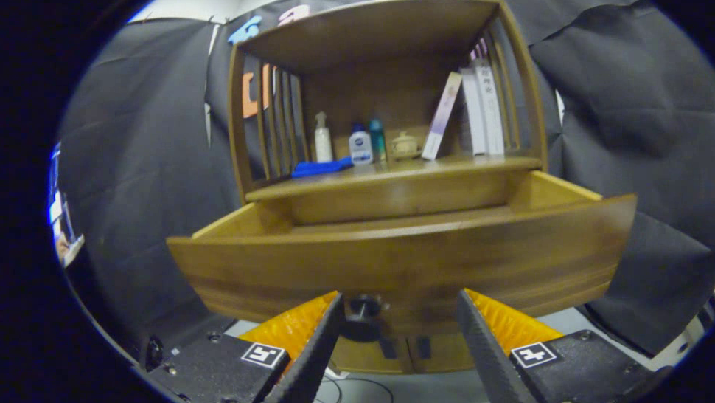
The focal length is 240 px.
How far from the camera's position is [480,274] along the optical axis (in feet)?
0.476

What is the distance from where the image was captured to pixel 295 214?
476mm

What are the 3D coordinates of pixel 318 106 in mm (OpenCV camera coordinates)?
(-125, -314, 641)

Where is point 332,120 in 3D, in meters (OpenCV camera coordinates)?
(-0.081, -0.262, 0.643)

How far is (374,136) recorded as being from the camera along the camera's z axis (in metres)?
0.596

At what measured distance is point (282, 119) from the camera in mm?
596

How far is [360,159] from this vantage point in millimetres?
590

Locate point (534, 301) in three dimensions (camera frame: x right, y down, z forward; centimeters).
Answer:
(14.4, 10.1, 14.2)

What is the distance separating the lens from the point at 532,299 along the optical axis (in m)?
0.142

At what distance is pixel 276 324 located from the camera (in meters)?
0.102

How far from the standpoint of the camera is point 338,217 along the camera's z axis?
45.5cm

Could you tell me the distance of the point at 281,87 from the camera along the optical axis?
57.3 centimetres
